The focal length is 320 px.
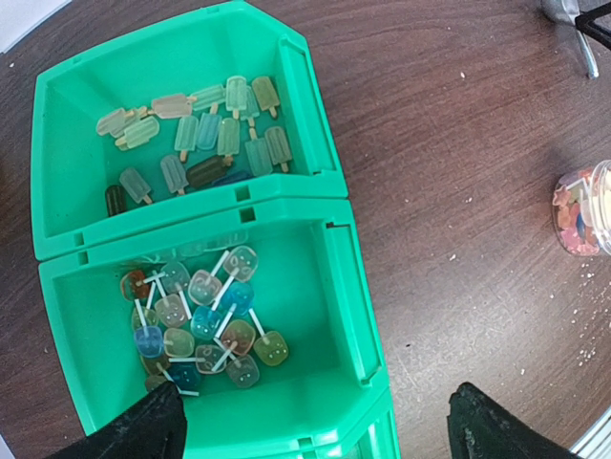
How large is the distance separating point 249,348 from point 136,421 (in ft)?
0.46

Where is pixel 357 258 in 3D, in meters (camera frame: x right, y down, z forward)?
(0.026, 0.011, 0.187)

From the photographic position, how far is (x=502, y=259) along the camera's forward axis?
0.23 m

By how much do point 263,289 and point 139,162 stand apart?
0.13 meters

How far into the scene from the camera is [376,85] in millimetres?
231

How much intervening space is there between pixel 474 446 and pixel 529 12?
0.42 meters

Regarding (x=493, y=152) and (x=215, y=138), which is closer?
(x=215, y=138)

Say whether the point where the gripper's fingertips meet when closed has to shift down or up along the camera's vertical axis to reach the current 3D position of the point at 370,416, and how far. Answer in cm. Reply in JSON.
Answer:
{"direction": "down", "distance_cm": 4.8}

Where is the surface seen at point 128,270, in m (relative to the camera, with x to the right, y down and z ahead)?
(-0.130, 0.022, 0.200)

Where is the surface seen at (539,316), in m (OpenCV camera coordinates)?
(0.202, 0.069, 0.233)

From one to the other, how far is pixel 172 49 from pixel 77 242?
12.6 centimetres

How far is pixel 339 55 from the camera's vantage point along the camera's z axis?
231 mm

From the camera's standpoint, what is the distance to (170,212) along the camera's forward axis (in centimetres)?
13.7

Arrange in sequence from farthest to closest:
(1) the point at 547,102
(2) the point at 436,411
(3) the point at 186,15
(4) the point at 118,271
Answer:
(1) the point at 547,102 → (2) the point at 436,411 → (4) the point at 118,271 → (3) the point at 186,15

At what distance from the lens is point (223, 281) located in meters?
0.21

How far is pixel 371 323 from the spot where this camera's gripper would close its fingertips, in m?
0.10

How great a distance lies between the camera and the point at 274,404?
17.4cm

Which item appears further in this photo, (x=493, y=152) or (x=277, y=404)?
(x=493, y=152)

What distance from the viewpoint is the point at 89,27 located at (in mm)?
219

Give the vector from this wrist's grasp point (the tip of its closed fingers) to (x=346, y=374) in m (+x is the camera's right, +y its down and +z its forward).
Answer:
(0.020, 0.034, 0.101)

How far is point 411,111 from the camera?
9.14 inches

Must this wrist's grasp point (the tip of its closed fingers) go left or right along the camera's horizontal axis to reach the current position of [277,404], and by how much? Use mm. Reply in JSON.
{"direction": "left", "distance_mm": 23}

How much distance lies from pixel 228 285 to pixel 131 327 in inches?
3.24

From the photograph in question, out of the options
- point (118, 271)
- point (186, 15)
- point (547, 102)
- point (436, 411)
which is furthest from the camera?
point (547, 102)

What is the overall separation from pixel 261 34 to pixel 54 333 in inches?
8.34

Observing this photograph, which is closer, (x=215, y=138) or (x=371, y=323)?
(x=371, y=323)

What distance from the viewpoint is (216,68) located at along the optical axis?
0.638 feet
